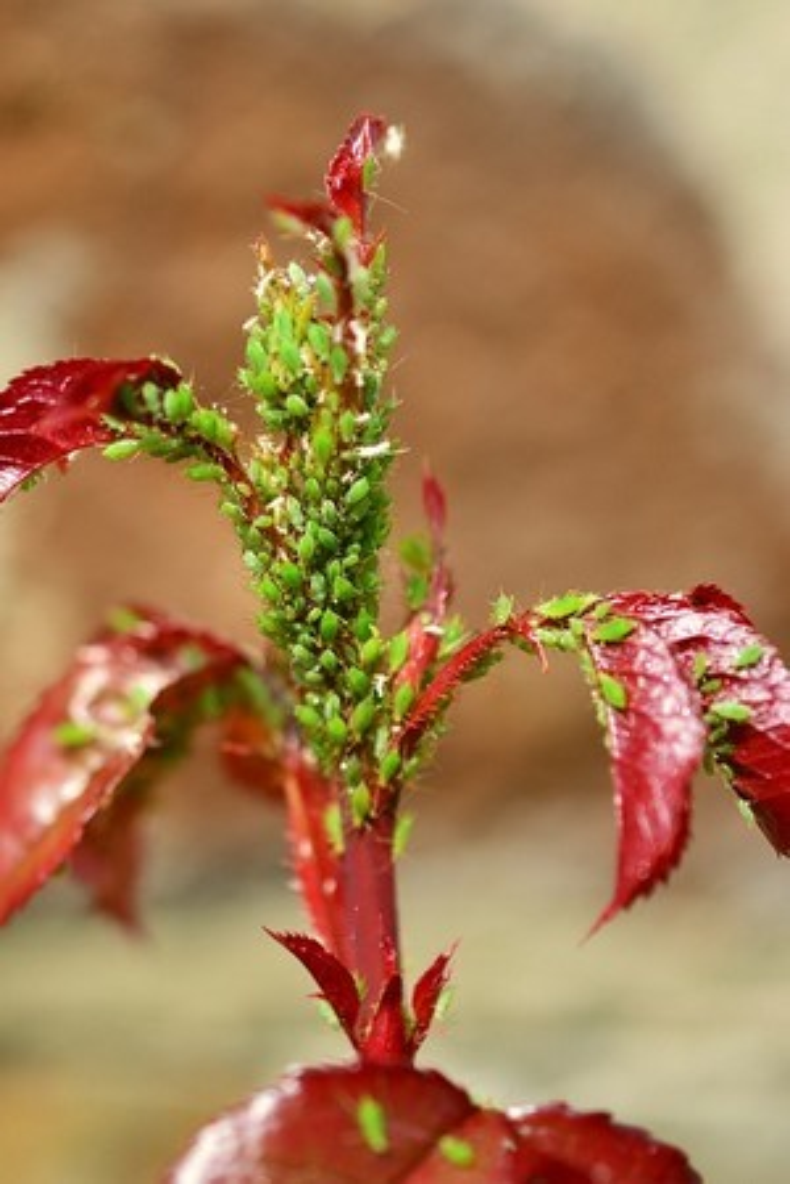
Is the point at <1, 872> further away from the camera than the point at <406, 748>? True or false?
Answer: True.
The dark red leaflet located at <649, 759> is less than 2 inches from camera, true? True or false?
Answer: False.
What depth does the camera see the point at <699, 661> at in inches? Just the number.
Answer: 5.9
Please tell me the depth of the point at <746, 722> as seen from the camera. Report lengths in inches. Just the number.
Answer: 5.9
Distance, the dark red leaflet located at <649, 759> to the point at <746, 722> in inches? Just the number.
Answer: 0.4
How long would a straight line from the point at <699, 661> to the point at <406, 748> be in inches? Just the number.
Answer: 0.9
